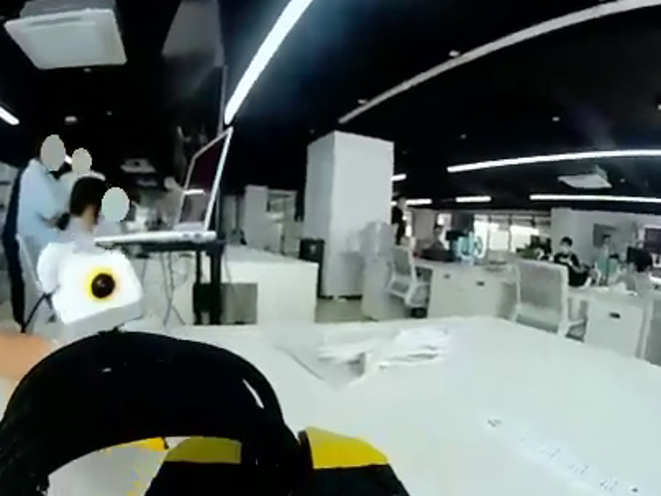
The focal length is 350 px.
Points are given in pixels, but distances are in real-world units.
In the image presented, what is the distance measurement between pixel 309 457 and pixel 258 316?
7.079 feet

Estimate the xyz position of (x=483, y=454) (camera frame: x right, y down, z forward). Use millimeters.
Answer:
(161, 197, 279)

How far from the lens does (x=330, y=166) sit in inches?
192.01

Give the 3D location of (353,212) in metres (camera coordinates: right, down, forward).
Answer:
(0.324, -0.492, 4.842)

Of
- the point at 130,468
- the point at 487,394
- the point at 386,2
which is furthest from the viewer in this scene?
the point at 386,2

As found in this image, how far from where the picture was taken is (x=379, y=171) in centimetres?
499.9

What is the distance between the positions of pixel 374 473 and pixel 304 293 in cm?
221.3

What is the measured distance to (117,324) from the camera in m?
0.249

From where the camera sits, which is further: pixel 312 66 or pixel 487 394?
pixel 312 66

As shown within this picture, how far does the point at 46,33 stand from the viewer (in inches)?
69.07

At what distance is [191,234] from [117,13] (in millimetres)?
2596

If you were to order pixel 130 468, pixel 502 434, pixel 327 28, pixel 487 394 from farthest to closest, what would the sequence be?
1. pixel 327 28
2. pixel 487 394
3. pixel 502 434
4. pixel 130 468

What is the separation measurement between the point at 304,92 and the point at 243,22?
61.51 inches

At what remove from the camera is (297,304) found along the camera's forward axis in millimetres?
2258

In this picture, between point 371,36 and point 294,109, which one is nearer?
point 371,36

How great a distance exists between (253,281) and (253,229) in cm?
360.4

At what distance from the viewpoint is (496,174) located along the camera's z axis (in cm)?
518.3

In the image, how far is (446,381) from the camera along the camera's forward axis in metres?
0.471

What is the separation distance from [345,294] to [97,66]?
13.736 feet

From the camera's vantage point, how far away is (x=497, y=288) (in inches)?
94.76

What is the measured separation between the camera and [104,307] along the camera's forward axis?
0.770 feet

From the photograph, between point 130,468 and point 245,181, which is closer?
point 130,468

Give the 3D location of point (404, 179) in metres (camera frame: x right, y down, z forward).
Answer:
(1.277, -1.170, 5.814)
